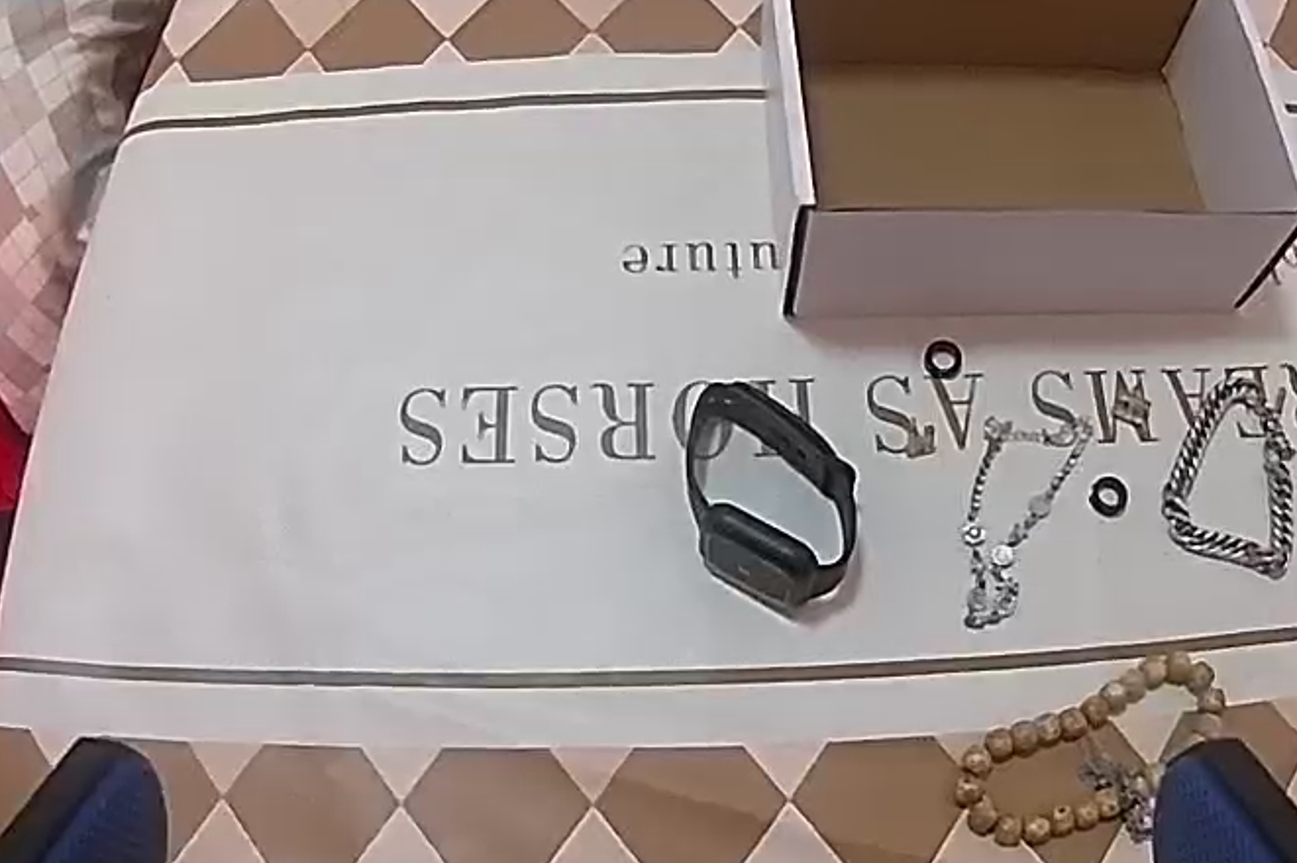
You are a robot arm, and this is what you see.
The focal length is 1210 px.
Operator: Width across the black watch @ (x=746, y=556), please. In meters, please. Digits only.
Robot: 0.055
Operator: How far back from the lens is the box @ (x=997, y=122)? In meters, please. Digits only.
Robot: 0.458
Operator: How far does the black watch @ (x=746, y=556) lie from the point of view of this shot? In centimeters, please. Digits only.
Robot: 36.8
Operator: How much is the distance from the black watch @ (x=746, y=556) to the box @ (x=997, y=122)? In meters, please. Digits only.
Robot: 0.212
